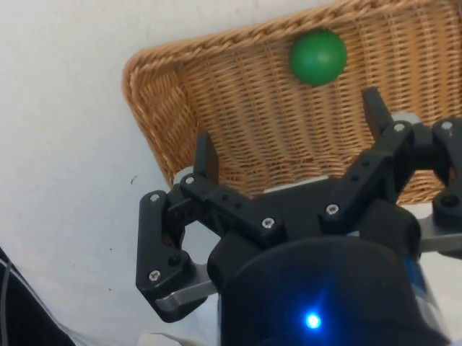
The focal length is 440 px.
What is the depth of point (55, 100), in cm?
44.8
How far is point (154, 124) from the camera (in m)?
0.381
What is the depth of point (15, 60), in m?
0.426
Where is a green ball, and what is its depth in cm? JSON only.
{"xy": [318, 55], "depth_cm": 33.2}
